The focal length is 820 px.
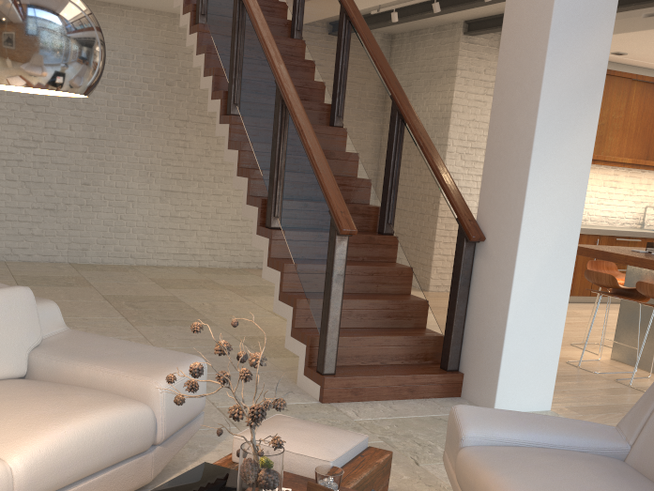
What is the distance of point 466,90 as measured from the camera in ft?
31.5

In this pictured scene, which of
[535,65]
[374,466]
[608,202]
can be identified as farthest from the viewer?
[608,202]

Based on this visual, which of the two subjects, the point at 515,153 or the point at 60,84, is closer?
the point at 60,84

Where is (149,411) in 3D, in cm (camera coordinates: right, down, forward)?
(-71, 66, 319)

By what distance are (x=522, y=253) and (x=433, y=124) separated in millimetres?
5237

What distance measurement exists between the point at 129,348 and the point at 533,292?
98.3 inches

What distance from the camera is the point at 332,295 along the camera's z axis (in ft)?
15.8

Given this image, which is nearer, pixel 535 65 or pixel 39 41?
pixel 39 41

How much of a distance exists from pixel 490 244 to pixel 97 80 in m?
3.61

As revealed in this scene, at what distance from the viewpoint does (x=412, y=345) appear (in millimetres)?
5329

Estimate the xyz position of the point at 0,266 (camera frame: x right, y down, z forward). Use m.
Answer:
(-3.51, 0.22, 8.78)

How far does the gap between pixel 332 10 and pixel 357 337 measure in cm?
317

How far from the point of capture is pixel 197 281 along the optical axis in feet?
29.5

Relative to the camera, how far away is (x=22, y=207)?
9.15 m

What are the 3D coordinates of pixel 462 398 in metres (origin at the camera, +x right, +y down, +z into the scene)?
(0.87, 0.98, 5.21)

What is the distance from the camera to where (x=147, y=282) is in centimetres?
863

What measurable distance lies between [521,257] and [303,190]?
1.42 meters

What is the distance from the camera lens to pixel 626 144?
1023cm

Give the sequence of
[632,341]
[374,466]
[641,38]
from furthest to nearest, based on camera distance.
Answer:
[641,38] → [632,341] → [374,466]

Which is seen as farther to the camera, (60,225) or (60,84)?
(60,225)

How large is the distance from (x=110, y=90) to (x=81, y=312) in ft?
11.5

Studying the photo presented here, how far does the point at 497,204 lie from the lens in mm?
5031

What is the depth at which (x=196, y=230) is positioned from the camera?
33.0 feet
